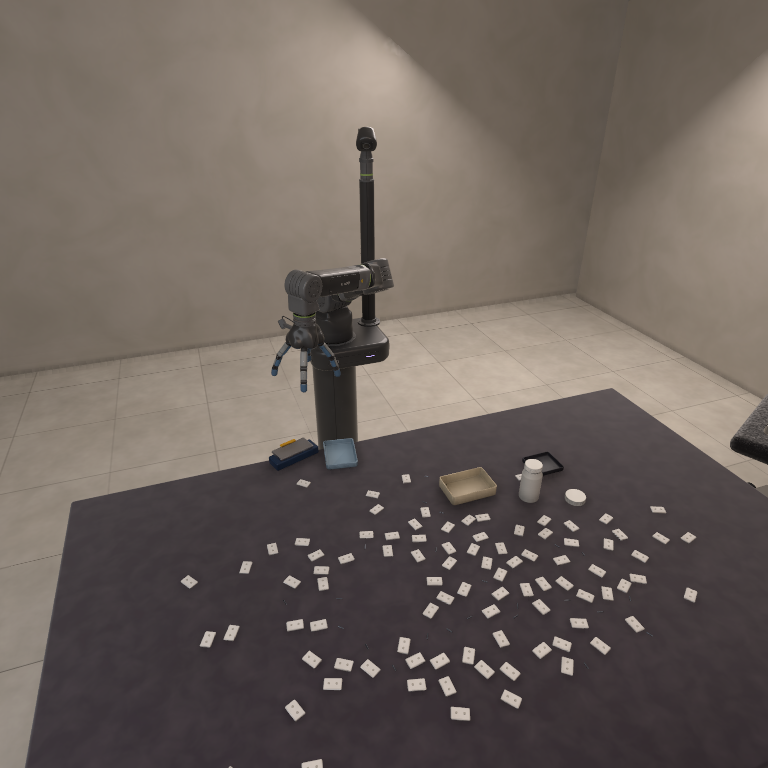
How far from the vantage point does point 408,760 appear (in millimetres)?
928

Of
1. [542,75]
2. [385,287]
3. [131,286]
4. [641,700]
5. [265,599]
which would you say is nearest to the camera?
[641,700]

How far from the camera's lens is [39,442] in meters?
2.962

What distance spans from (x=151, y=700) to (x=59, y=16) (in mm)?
3301

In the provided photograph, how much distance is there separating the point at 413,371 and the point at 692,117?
2.314 meters

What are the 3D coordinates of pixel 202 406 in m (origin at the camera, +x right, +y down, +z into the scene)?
(-1.057, 0.131, 3.270)

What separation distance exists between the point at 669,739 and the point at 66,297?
3714 mm

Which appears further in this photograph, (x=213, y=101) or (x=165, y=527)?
(x=213, y=101)

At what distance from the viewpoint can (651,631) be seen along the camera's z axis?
113.7 cm

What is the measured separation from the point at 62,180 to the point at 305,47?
159.9 centimetres

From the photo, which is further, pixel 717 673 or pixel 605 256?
pixel 605 256

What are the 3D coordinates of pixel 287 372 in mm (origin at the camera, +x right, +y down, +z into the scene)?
(-623, -74, 3626)

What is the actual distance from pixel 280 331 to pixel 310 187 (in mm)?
1031

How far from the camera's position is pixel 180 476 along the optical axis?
271.8 centimetres

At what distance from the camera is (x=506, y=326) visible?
4.251 m

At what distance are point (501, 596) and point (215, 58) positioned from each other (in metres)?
3.254

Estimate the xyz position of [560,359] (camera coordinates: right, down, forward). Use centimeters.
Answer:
(118.9, -16.5, 378.0)

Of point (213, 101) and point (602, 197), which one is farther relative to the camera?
point (602, 197)

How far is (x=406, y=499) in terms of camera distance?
1480 mm

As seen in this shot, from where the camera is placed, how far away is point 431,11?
135.39 inches

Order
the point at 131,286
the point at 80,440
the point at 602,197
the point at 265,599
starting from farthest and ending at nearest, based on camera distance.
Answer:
1. the point at 602,197
2. the point at 131,286
3. the point at 80,440
4. the point at 265,599

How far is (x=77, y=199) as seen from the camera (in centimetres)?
326.4

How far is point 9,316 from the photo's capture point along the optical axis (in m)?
3.431
